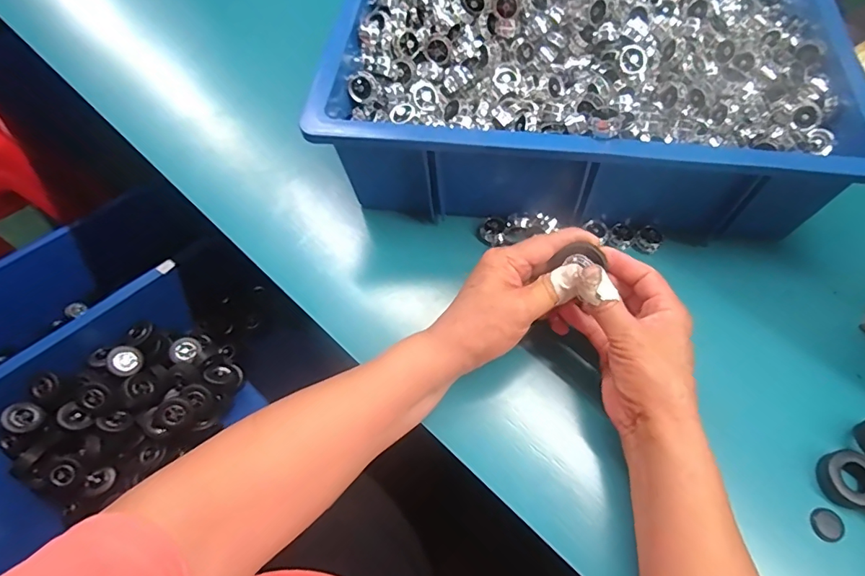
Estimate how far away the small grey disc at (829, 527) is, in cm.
32.3
